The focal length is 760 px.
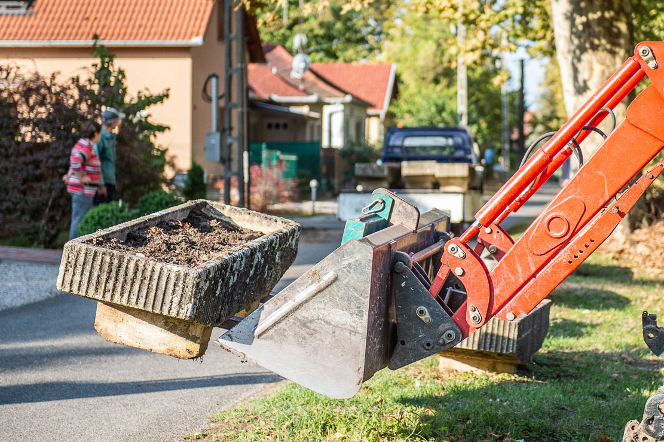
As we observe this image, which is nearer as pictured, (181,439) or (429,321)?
(429,321)

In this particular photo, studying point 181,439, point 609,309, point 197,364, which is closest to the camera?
point 181,439

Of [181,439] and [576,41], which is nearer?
[181,439]

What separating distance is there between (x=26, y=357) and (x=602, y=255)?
9.27 m

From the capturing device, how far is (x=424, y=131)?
1505 cm

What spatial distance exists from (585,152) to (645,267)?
7.82 ft

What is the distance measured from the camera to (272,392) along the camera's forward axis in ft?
18.0

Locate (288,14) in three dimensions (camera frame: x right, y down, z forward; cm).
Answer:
(-282, -1360, 5023)

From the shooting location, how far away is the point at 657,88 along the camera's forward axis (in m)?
3.35

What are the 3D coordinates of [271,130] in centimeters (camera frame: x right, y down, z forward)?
(-268, -401, 3393)

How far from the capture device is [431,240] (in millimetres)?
4427

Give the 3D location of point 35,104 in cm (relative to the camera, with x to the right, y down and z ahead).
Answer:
(-468, -184, 1216)

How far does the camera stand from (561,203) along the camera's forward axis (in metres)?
3.45

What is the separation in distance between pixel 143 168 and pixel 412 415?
9255mm

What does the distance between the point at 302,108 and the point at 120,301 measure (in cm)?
3041

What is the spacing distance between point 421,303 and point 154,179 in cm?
1026

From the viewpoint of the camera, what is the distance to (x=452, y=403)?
16.2 ft

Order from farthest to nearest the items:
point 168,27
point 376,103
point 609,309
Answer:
point 376,103 > point 168,27 > point 609,309

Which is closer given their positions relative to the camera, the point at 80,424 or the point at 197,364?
the point at 80,424

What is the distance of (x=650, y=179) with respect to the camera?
3.34 meters

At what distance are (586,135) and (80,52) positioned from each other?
22296 mm

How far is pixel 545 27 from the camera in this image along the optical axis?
59.9 feet

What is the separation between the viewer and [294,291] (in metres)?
3.48
